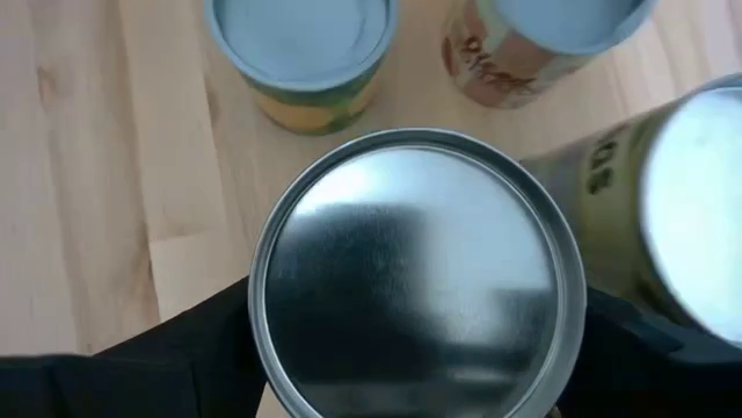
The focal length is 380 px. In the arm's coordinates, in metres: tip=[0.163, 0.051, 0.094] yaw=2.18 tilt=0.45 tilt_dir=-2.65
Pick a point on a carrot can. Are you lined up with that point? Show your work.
Carrot can: at (419, 273)
Spot straight below the gripper: (404, 275)
Error right in the picture ≈ -0.002 m
Error up in the picture ≈ 0.003 m
Picture right, in the arm's axes = (cos(yaw), sin(yaw)) = (cos(2.18), sin(2.18)) = (-0.572, 0.820)
Picture up, in the arm's axes = (-sin(yaw), cos(yaw)) = (-0.820, -0.572)
Move = error right × picture right + error up × picture up = -0.002 × (-0.572, 0.820) + 0.003 × (-0.820, -0.572) = (-0.001, -0.003) m
New position = tip + move = (0.163, 0.051) + (-0.001, -0.003) = (0.162, 0.048) m
Length of the move = √((-0.001)² + (-0.003)²) = 0.003 m
Lined up (within 0.02 m)? 0.003 < 0.02, so yes
